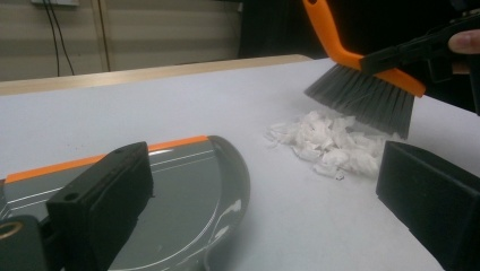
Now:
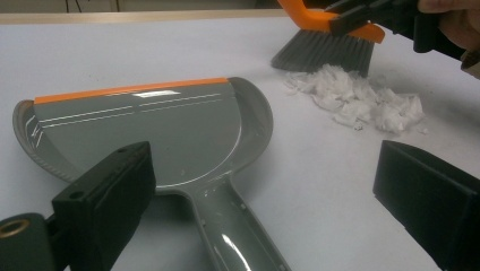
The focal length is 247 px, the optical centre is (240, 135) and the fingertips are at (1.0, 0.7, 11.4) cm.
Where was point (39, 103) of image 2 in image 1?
[11, 181]
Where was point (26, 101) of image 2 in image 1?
out of view
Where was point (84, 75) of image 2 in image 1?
[63, 144]
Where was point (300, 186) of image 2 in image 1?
[283, 251]
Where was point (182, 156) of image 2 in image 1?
[160, 228]
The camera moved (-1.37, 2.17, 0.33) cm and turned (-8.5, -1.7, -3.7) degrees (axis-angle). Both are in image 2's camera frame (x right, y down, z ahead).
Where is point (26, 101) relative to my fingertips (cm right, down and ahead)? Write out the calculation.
Same point in image 1: out of view, so can't triangulate
Depth by eye ≈ 19.0 cm
Right of the camera ≈ -16.7 cm
Down from the camera ≈ -2.7 cm
From the fingertips = (right, down, depth) − fingertips = (-16.7, -2.7, 19.0) − (1.0, 0.7, 11.4) = (-17.7, -3.4, 7.6) cm
Would the fingertips close on that exact spot? no
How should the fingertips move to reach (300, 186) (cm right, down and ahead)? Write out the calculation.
Same point in image 1: (283, 251)
Lens distortion: small
Without the rotation = (283, 251) rotated by (8.5, 1.7, 3.7) degrees = (282, 212)
Shift in y = 212 − 186 = 26 px
Pixels from centre = 212 − 135 = 77 px
Depth = (focal length × move down − pixels from centre × move ahead) / shift = (247 × 2.17 − 77 × 0.33) / 26 = (535.99 − 25.41) / 26 = 510.58 / 26 = 19.6 cm
Right of the camera = (x − centre x) × depth / focal length = (300 − 240) × 19.6 / 247 = 4.8 cm
Down from the camera = (y − centre y) × depth / focal length = (186 − 135) × 19.6 / 247 = 4.0 cm
From the fingertips = (right, down, depth) − fingertips = (4.8, 4.0, 19.6) − (1.0, 0.7, 11.4) = (3.8, 3.3, 8.2) cm
Would the fingertips close on that exact spot? no
